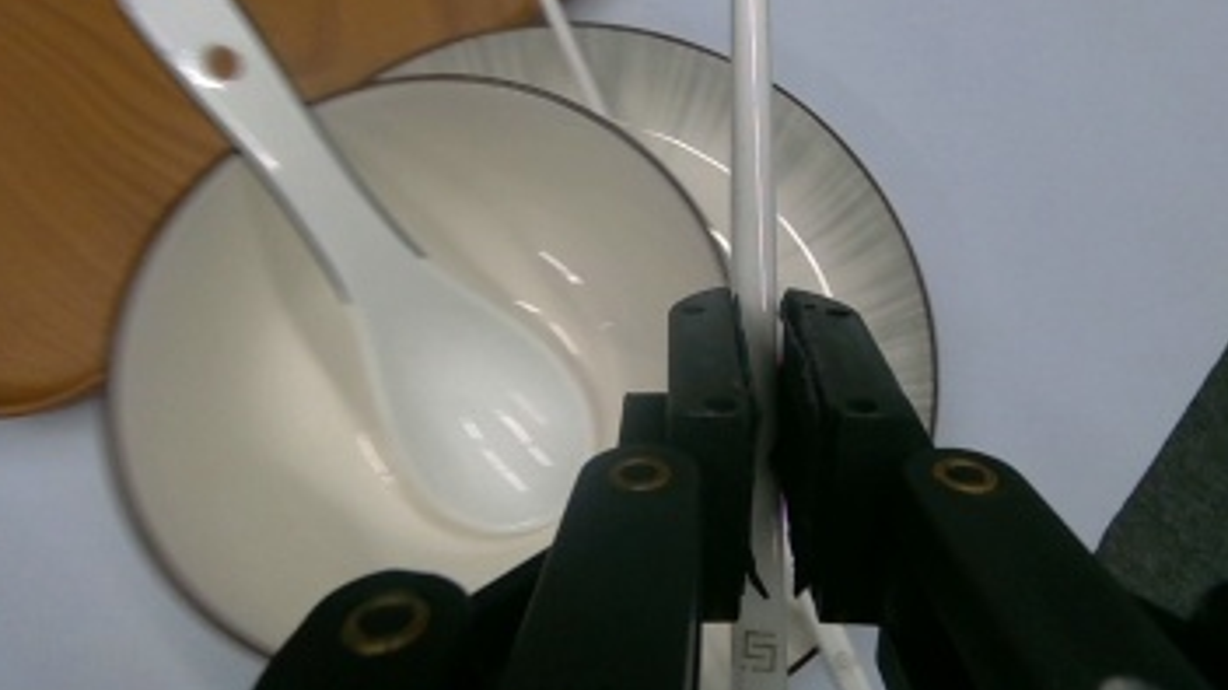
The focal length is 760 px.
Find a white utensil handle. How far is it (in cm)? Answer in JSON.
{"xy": [180, 5], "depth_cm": 13.6}
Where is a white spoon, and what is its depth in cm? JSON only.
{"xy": [484, 401], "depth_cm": 17.6}
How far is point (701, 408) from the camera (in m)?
0.077
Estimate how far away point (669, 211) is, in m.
0.160
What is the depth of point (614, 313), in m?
0.196
